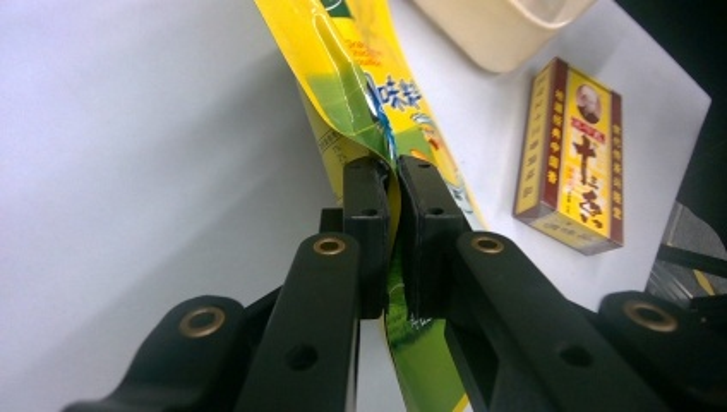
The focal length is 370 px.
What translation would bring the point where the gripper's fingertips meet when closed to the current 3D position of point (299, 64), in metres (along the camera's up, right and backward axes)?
(0.041, -0.025, -0.013)

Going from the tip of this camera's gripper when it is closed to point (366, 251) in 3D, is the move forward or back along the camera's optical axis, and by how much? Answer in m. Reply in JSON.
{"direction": "back", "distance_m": 0.021}

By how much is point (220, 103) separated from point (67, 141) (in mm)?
62

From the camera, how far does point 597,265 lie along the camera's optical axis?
0.748ft

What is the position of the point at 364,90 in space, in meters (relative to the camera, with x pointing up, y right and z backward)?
(0.037, 0.000, -0.120)

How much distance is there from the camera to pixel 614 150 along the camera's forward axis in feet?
0.78

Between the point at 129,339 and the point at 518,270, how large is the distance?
133mm

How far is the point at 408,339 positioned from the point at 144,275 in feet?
0.34

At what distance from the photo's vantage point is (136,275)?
13.9cm

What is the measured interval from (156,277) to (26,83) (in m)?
0.10

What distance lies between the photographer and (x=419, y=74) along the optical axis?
23.2cm

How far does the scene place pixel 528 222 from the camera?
8.49 inches

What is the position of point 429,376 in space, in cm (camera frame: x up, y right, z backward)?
(-4.5, 1.7, -9.8)

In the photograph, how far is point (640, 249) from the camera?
24.8 cm

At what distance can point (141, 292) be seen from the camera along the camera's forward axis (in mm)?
138

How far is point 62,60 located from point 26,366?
122 mm

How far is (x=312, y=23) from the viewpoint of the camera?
0.408 ft

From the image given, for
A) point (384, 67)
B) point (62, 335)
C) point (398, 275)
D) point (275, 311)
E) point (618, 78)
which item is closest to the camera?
point (275, 311)

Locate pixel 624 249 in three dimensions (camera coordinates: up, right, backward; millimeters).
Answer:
(-29, 172, -242)

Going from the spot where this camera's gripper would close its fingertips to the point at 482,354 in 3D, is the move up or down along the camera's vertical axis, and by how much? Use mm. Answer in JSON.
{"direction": "down", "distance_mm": 35}

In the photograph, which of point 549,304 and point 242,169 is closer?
point 549,304

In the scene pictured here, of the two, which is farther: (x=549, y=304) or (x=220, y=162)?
(x=220, y=162)

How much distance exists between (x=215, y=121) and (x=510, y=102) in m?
0.19

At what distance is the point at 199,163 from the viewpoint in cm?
16.3

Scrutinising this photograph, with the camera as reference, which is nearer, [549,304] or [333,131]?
[549,304]

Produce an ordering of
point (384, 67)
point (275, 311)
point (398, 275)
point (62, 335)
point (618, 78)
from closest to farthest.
point (275, 311) < point (398, 275) < point (62, 335) < point (384, 67) < point (618, 78)

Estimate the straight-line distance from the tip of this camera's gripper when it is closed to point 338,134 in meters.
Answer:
0.03
